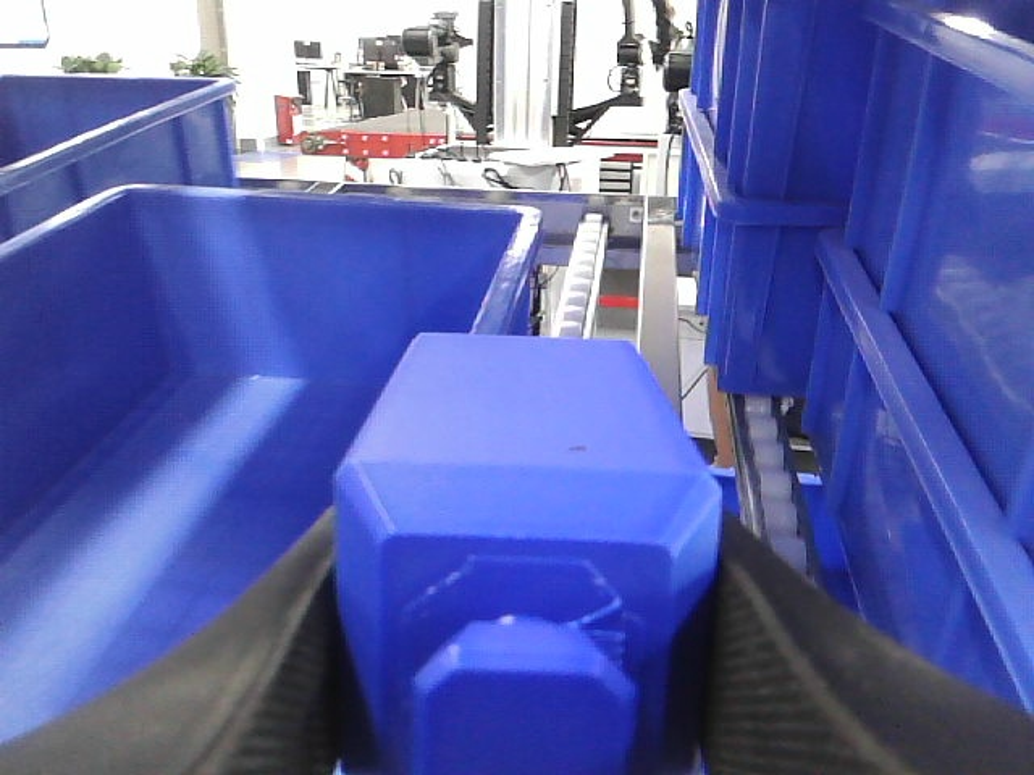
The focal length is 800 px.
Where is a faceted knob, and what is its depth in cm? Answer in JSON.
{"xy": [519, 695], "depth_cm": 7.7}
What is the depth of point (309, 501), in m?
0.56
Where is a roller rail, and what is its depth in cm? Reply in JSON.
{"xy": [579, 273], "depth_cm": 94.8}
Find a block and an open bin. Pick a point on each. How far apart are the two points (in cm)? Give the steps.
Block: pixel (525, 467), depth ≈ 9.3 cm
Open bin: pixel (243, 325), depth ≈ 69.3 cm
Difference across the image ≈ 24.2 cm
Depth difference = 69.3 - 9.3 = 60.0 cm
Total distance = sqrt(difference across the image^2 + depth difference^2) = sqrt(24.2^2 + 60.0^2) = 64.7 cm
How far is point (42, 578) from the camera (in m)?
0.49
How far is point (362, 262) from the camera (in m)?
0.65
